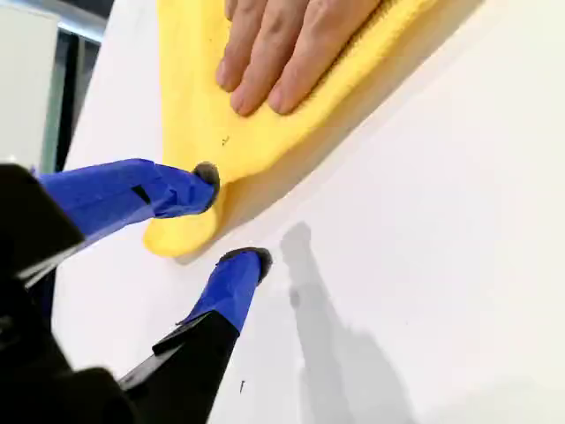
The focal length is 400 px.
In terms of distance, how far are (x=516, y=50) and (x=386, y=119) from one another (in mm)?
42

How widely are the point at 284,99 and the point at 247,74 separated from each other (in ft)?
0.09

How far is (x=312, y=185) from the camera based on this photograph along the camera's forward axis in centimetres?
15.8

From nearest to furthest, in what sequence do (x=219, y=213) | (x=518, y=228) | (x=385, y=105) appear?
(x=518, y=228) < (x=385, y=105) < (x=219, y=213)

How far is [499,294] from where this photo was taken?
0.325 ft

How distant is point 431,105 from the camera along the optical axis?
122 mm

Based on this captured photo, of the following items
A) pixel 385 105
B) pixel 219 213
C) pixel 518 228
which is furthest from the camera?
pixel 219 213

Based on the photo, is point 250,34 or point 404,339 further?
point 250,34

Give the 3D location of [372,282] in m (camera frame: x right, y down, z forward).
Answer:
(0.028, 0.023, 0.129)

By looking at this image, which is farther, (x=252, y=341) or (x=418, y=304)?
(x=252, y=341)

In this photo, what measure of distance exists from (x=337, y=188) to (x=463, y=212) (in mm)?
49

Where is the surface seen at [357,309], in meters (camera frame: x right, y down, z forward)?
(0.024, 0.032, 0.132)

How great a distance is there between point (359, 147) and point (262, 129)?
0.06 meters

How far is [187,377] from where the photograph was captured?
0.09 meters

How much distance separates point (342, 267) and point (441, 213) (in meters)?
0.04

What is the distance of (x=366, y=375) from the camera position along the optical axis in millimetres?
125

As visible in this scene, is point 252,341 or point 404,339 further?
point 252,341

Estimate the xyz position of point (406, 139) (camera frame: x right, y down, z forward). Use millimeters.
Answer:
(38, -23, 127)

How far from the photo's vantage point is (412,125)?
0.414 feet

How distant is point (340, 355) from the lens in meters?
0.14

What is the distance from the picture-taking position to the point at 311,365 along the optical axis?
0.14m

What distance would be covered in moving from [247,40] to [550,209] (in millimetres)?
141

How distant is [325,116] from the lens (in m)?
0.15
